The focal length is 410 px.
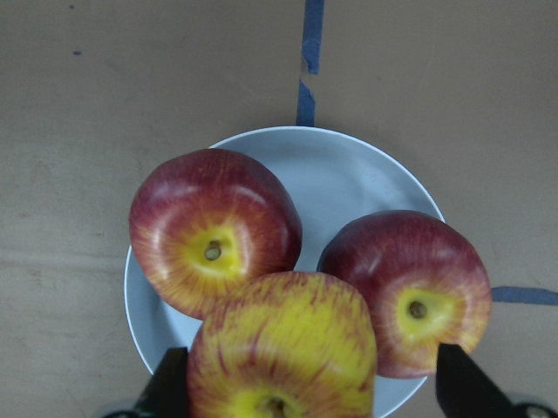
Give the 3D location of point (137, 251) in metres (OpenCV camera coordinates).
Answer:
(-0.060, 0.017, 0.171)

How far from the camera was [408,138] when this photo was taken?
23.0 cm

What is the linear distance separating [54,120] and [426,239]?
20.7 cm

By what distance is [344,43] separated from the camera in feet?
0.73

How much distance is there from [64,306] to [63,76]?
0.14 m

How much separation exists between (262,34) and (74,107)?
0.369 feet

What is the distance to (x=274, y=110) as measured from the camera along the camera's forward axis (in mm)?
227

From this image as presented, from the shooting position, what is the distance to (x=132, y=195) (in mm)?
235

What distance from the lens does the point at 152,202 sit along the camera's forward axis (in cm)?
16.6

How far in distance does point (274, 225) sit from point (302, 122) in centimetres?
8.3

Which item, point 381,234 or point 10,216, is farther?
point 10,216

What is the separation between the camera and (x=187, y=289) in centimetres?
16.8

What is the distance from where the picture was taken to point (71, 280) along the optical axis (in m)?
0.24

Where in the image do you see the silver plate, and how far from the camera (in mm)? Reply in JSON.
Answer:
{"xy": [349, 174], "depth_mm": 223}

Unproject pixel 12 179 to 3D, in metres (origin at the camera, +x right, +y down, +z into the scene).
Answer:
(-0.154, -0.018, 0.233)

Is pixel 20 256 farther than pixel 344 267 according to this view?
Yes

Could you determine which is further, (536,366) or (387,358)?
(536,366)

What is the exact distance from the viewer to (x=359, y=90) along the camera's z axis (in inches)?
8.87
